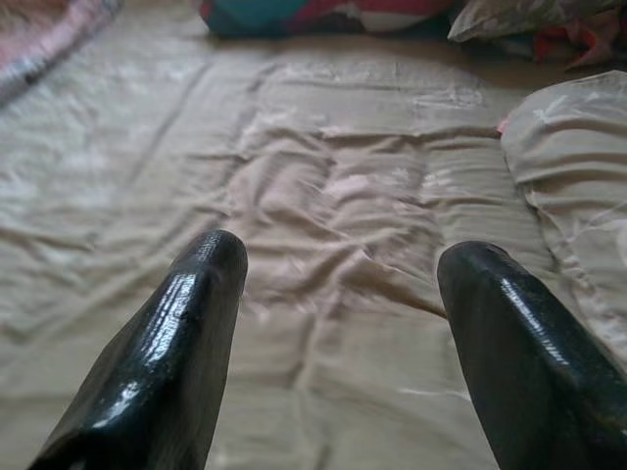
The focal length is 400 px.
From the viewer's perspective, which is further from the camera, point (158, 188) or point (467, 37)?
point (467, 37)

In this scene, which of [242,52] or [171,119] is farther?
[242,52]

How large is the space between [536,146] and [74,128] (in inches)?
29.32

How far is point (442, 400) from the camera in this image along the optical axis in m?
0.336

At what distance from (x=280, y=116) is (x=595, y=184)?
0.499 meters

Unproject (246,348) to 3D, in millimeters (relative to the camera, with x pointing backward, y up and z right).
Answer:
(-389, -109, -69)

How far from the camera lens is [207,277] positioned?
0.075 m

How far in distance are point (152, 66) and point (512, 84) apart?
768 mm

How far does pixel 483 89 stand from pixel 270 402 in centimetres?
70.5

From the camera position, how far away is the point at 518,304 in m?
0.070

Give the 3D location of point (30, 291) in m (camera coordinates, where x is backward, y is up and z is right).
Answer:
(-0.445, -0.062, -0.323)

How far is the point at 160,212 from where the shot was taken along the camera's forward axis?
542 mm

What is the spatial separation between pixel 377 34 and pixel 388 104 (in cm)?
32.7

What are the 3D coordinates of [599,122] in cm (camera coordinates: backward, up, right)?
(-46.8, 13.4, 33.4)

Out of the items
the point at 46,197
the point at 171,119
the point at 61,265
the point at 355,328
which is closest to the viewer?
the point at 355,328

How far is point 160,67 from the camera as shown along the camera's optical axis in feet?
2.897

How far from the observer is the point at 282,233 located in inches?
19.96

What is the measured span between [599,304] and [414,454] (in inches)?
8.97

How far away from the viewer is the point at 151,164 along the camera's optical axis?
2.053 feet

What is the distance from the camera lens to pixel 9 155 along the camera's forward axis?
64.6cm

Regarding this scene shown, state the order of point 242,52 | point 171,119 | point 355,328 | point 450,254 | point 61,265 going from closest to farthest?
point 450,254 → point 355,328 → point 61,265 → point 171,119 → point 242,52

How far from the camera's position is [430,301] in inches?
16.60

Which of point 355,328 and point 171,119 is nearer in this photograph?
point 355,328
